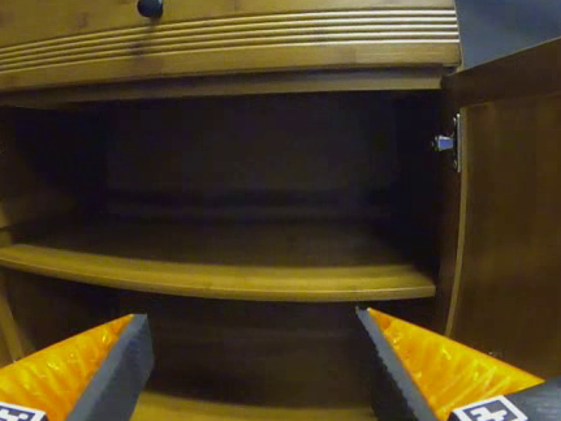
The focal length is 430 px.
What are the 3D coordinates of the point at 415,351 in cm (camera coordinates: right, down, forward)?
(2.7, 3.3, 7.7)

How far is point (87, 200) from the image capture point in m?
0.219

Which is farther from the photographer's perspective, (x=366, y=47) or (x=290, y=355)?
(x=290, y=355)

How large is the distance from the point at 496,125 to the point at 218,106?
0.176m

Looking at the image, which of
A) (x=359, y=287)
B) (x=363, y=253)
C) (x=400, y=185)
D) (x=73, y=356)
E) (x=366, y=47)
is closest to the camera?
(x=73, y=356)

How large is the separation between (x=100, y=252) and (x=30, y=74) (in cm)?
8.4

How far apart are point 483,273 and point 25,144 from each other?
181 mm

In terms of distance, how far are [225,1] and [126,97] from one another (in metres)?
0.043

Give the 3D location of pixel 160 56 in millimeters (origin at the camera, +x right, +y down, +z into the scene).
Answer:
(-34, -48, 105)

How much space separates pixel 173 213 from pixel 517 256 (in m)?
0.196

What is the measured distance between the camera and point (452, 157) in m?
0.107

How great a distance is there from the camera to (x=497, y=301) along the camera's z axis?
0.089 meters

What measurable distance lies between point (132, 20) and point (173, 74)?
24 millimetres

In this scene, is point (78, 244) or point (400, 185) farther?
point (400, 185)

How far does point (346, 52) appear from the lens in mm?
103

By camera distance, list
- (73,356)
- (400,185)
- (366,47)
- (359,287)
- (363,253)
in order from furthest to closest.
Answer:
1. (400,185)
2. (363,253)
3. (359,287)
4. (366,47)
5. (73,356)

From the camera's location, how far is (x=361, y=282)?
0.430 feet

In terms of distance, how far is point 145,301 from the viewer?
23.9 cm

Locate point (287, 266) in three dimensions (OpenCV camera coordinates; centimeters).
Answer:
(0.3, 2.3, 15.1)

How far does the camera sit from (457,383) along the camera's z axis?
0.199ft

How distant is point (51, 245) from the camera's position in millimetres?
159

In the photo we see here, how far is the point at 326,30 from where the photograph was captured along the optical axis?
10.2 cm

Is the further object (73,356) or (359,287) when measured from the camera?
(359,287)
